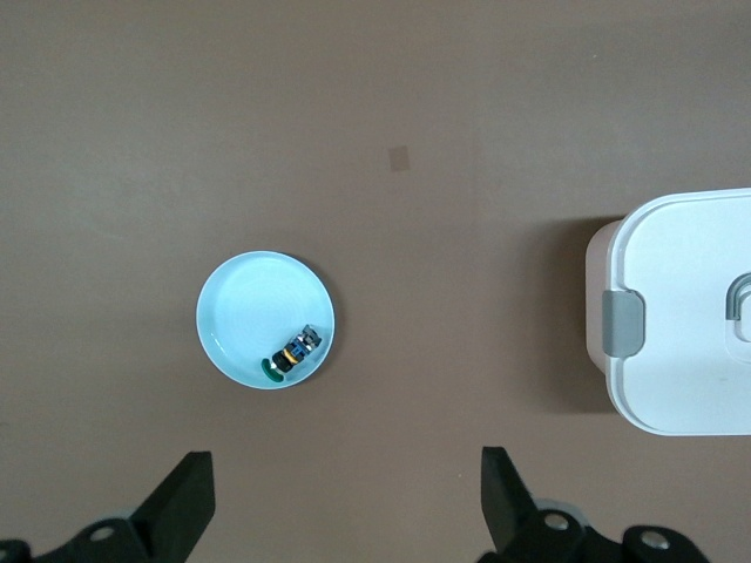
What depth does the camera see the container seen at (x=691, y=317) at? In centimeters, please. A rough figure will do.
~43 centimeters

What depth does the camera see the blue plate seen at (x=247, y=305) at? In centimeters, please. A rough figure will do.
~61 centimeters

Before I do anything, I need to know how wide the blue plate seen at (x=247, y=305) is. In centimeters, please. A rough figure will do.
~19 centimeters

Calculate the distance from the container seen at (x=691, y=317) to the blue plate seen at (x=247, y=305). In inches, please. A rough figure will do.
~20 inches

